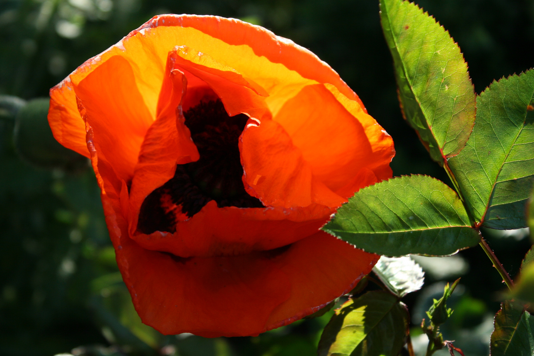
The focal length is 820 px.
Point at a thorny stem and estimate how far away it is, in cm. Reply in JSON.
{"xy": [496, 262], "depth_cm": 21.2}
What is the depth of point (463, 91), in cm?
21.4
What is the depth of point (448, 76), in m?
0.22
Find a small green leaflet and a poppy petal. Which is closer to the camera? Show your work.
Small green leaflet: at (428, 76), depth: about 21.7 cm
Poppy petal: at (234, 283), depth: about 24.8 cm
Depths: 21.7 < 24.8
Closer: small green leaflet
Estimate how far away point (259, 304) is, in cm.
23.3
